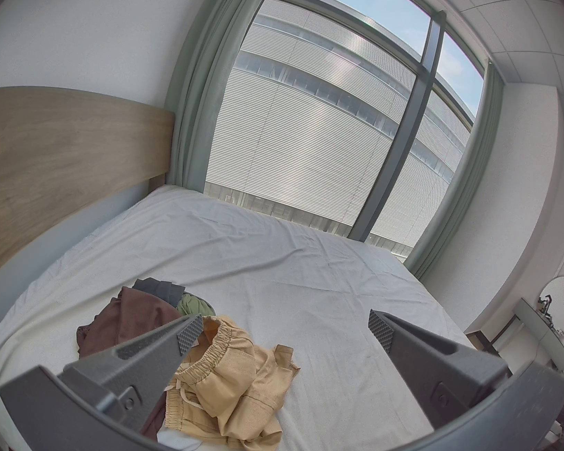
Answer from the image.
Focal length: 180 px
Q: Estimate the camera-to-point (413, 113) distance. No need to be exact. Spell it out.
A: one hundred eleven centimetres
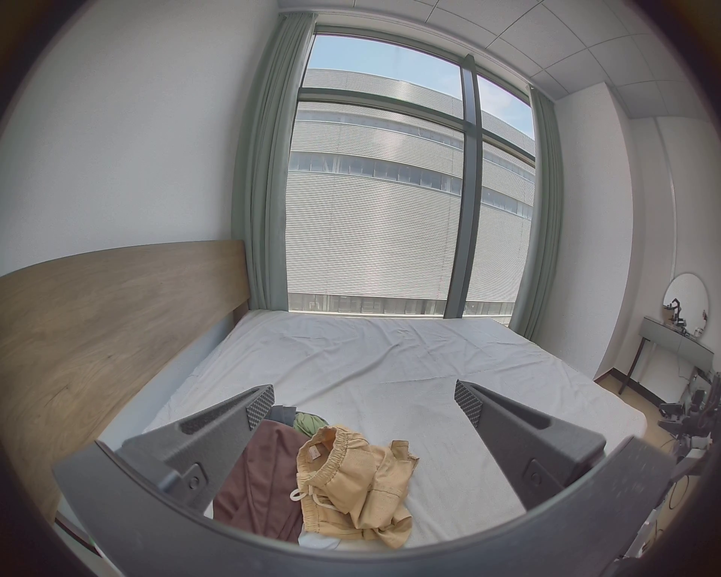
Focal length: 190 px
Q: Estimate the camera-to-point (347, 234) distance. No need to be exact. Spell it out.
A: one hundred thirty-six centimetres
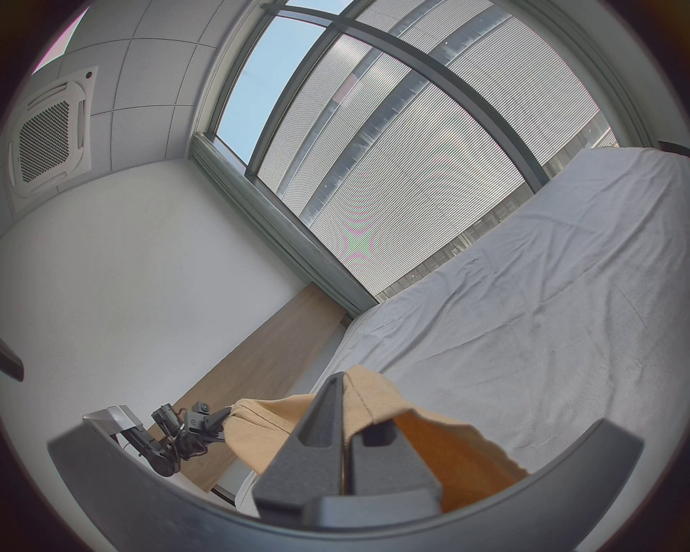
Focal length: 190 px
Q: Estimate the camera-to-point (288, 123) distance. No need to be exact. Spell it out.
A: one hundred eighteen centimetres
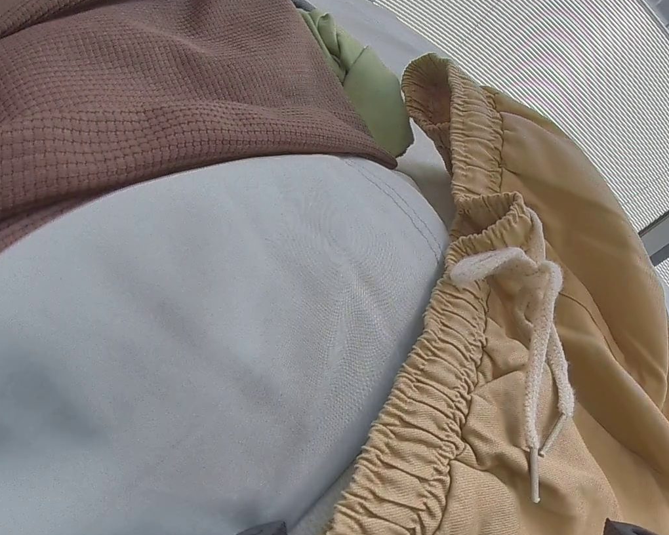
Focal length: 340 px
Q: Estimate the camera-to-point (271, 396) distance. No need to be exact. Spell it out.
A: eight centimetres
